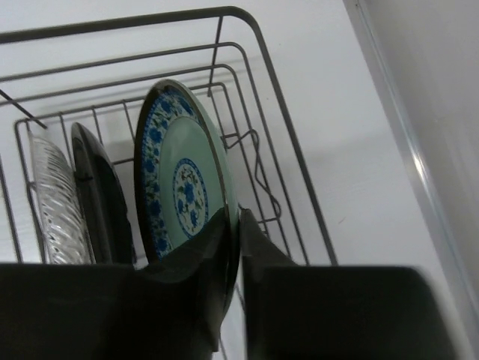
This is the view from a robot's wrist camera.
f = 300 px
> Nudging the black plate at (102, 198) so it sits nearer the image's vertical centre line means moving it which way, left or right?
right
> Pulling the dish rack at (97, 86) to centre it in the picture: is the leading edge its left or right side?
right
